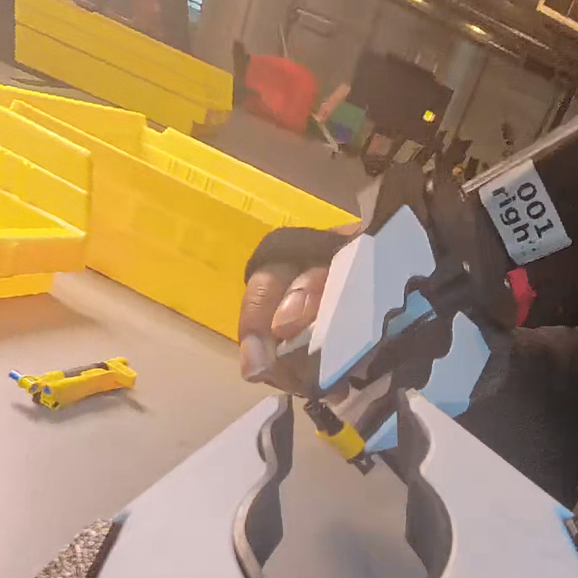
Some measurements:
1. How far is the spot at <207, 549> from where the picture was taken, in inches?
3.3 in.
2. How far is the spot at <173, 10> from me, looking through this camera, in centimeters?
498.1 cm.
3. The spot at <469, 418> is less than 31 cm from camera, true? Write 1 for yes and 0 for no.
0
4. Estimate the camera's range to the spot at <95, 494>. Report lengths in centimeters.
28.2 cm.
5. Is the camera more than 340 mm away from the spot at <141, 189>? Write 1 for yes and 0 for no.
1
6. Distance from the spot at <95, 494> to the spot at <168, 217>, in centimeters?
27.2 cm.
